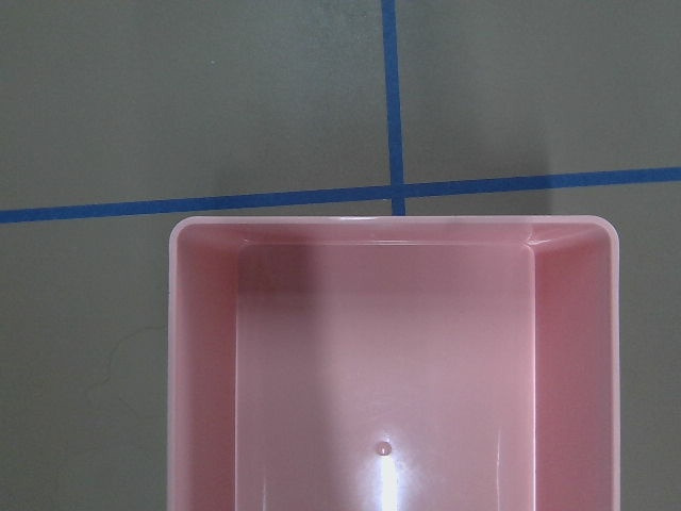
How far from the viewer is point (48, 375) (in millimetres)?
389

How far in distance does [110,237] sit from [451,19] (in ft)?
1.025

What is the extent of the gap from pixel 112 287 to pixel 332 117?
217mm

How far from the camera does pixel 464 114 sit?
37.0cm

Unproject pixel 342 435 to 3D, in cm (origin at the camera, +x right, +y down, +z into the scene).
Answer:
(0.0, 13.7, 37.0)

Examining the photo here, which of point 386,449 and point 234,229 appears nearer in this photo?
point 234,229

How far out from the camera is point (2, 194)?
39.2 centimetres

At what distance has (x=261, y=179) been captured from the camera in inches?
14.95

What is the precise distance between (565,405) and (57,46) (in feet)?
1.511

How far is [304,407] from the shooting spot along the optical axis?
1.222ft

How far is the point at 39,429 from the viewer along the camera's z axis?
1.277 feet

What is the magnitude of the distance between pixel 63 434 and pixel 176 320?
19.7 centimetres

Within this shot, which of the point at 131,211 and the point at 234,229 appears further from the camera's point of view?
the point at 131,211

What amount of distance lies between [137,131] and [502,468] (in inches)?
14.90

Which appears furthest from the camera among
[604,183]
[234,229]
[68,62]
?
[68,62]

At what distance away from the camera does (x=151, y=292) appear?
384 millimetres

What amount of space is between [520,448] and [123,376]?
30.7 centimetres

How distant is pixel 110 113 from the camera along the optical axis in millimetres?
387

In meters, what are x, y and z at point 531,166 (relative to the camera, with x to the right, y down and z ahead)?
(0.141, -0.065, 0.367)

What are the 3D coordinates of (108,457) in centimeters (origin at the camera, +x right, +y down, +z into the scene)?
(-18.4, 16.0, 38.6)

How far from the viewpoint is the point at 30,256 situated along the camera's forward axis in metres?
0.391

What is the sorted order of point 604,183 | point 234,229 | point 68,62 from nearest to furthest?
point 234,229, point 604,183, point 68,62
